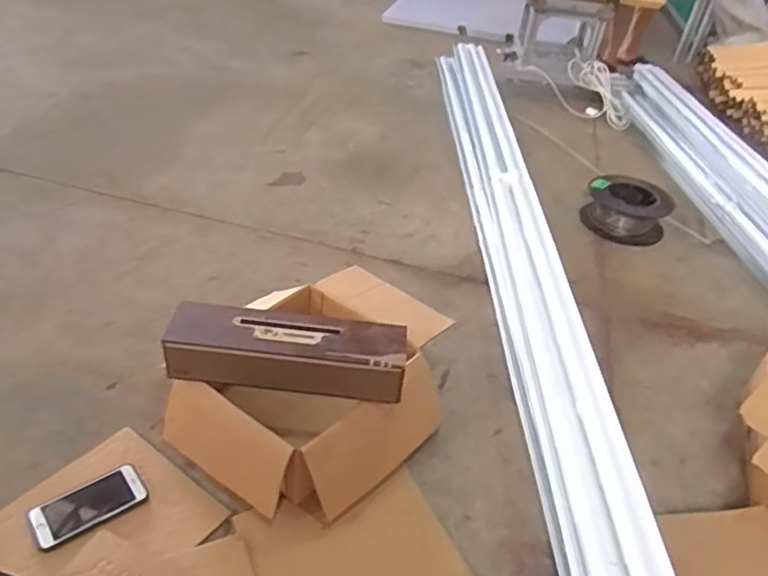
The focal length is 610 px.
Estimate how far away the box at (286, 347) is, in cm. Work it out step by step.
Opposite edges: (161, 338), (405, 364)
Actual span ≈ 39.3 cm
Apparent span = √((405 − 161)² + (364 − 338)²) = 245 px
Depth = focal length × actual span ÷ apparent span = 610 × 39.3 ÷ 245 = 97.8 cm
